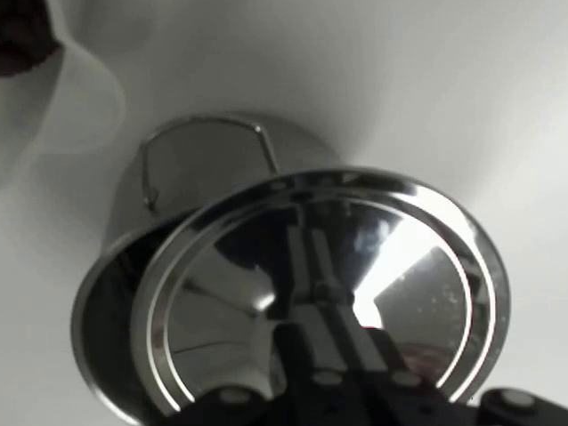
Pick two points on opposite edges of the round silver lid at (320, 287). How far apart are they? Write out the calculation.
Physical size ≈ 10.4 cm
Edge pixels: (136, 296), (505, 280)
Size in pixels = sqrt((505 - 136)^2 + (296 - 280)^2) = 369 px
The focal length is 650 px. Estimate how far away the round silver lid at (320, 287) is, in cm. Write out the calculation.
Depth = focal length * physical size / size in pixels = 650 * 10.4 / 369 = 18.3 cm
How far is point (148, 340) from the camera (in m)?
0.195
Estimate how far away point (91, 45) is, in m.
0.210
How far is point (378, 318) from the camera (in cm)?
18.6
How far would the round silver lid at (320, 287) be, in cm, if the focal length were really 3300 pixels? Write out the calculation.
Depth = focal length * physical size / size in pixels = 3300 * 10.4 / 369 = 93.0 cm
